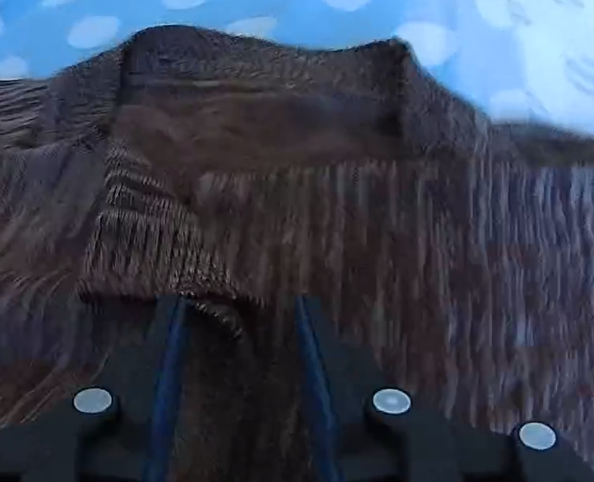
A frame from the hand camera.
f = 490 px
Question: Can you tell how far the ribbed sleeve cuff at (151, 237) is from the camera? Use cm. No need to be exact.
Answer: 14 cm

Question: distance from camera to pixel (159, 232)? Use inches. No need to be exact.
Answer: 6 in

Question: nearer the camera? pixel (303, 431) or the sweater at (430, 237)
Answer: Pixel (303, 431)

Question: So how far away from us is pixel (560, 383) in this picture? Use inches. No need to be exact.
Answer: 5 in

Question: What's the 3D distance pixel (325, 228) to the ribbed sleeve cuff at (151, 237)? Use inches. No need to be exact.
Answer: 2 in

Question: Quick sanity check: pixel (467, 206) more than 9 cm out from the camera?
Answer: Yes

